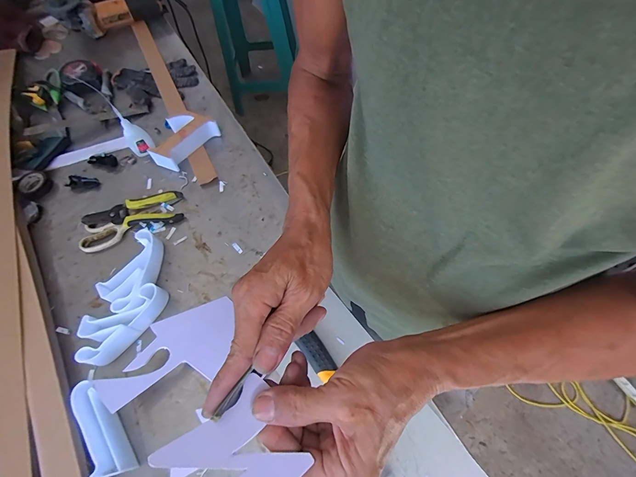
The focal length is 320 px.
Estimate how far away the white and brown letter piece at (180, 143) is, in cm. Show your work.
Edge pixels: (157, 165), (211, 119)
Actual span across the line of sight ~ 14.5 cm
Apparent span = sqrt((211 - 157)**2 + (165 - 119)**2) = 71 px
Depth = focal length * actual span / apparent span = 320 * 14.5 / 71 = 65.4 cm
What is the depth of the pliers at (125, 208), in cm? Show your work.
Edge pixels: (87, 226), (180, 191)
Actual span across the line of sight ~ 18.5 cm
Apparent span = sqrt((180 - 87)**2 + (226 - 191)**2) = 99 px
Depth = focal length * actual span / apparent span = 320 * 18.5 / 99 = 59.8 cm
